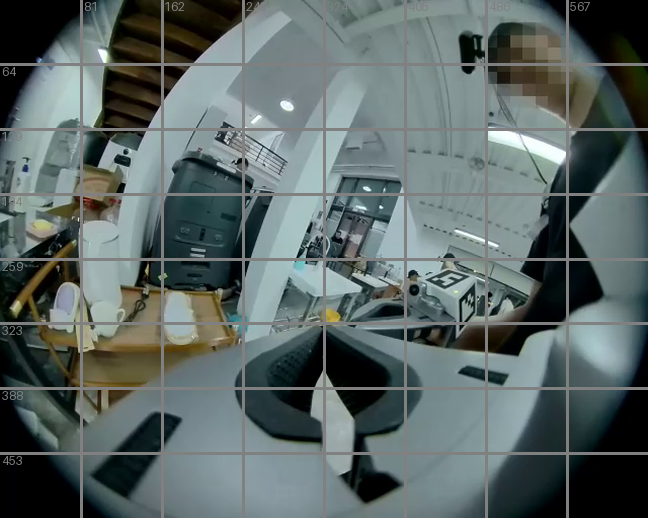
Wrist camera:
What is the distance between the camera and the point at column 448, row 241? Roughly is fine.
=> The point at column 448, row 241 sits about 4.3 m away.
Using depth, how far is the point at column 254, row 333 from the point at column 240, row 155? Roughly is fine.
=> Close to 6.1 m.
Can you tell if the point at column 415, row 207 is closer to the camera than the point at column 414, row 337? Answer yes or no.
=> No
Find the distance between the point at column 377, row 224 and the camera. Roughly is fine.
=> Maybe 6.1 m.
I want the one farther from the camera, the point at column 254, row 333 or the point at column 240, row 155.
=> It would be the point at column 240, row 155.
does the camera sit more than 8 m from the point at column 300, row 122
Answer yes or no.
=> No
